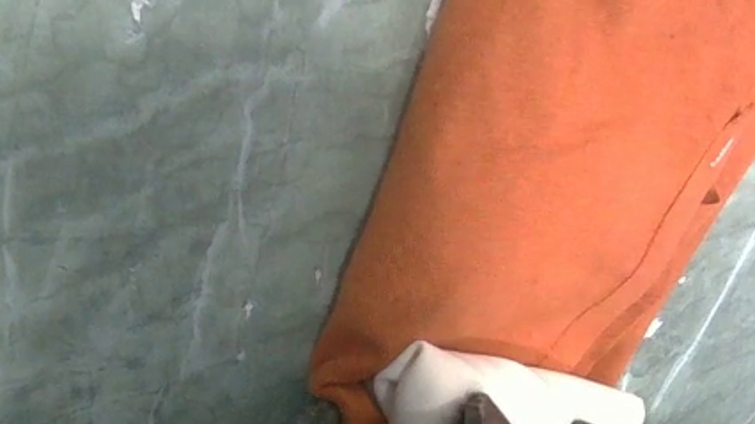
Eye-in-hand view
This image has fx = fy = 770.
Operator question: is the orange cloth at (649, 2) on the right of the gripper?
yes
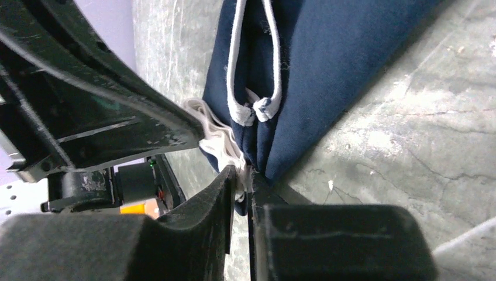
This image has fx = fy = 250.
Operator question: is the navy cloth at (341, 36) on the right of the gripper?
yes
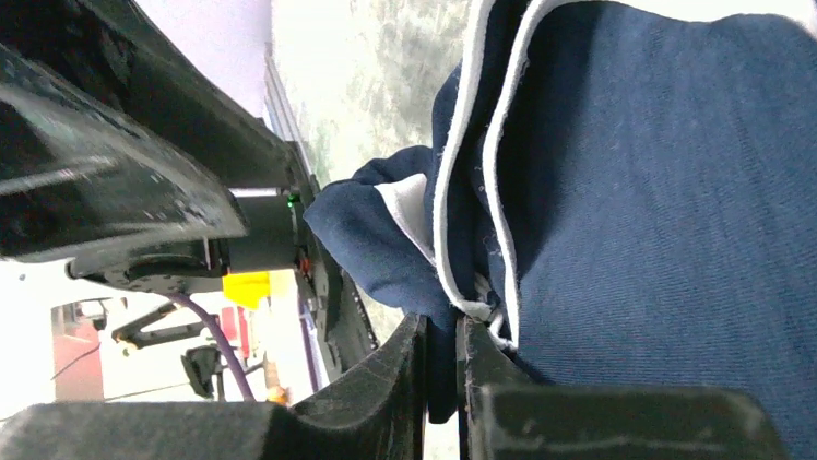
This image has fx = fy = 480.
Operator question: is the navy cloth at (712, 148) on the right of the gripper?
yes
